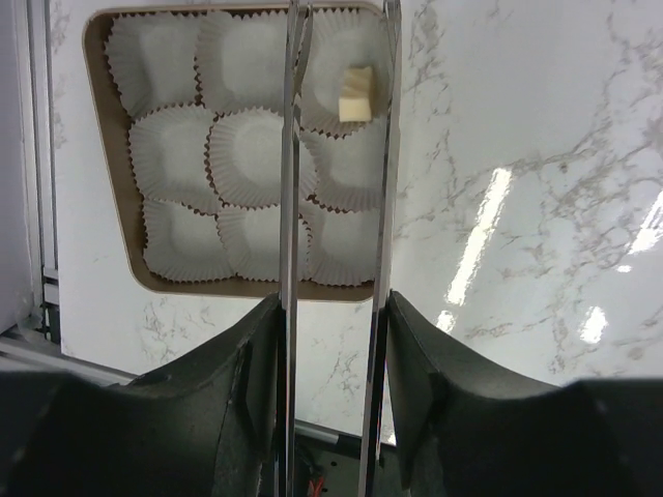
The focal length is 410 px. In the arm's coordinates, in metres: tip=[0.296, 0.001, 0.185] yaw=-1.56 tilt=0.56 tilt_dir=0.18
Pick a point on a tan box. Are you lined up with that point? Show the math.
Tan box: at (114, 119)
Going straight down, the gripper lands at: (358, 208)
Error right in the picture ≈ -0.163 m
Error up in the picture ≈ 0.063 m
Picture right, in the arm's axes = (cos(yaw), sin(yaw)) = (cos(-1.56), sin(-1.56)) = (0.011, -1.000)
Picture up, in the arm's axes = (-sin(yaw), cos(yaw)) = (1.000, 0.011)
Move = error right × picture right + error up × picture up = -0.163 × (0.011, -1.000) + 0.063 × (1.000, 0.011) = (0.061, 0.164) m
New position = tip + move = (0.296, 0.001) + (0.061, 0.164) = (0.357, 0.165) m
Distance to move = √(0.061² + 0.164²) = 0.175 m
Lined up (within 0.02 m)? 0.175 ≥ 0.02, so no
